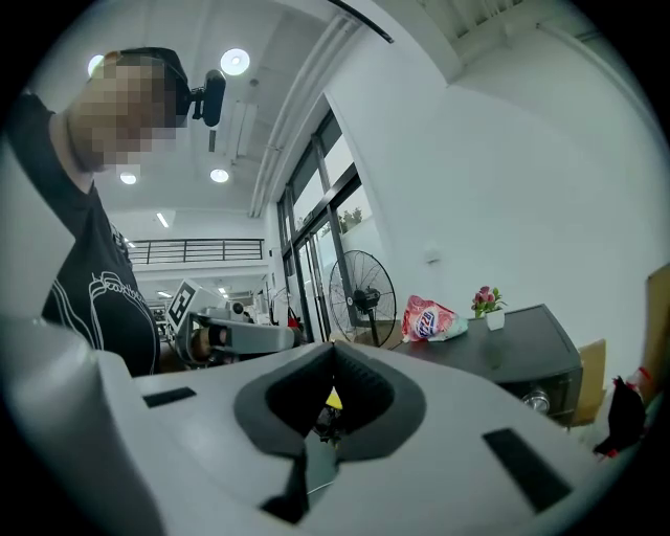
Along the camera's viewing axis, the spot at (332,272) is 242.5 cm out.
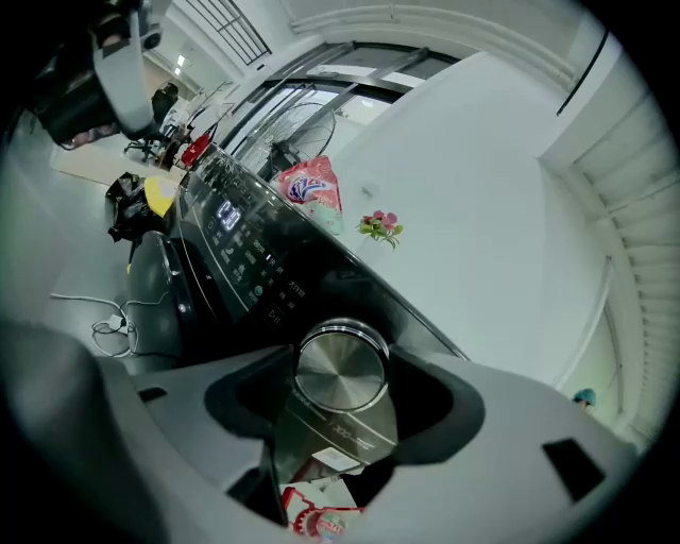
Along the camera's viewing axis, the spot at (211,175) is 18.3 cm out.
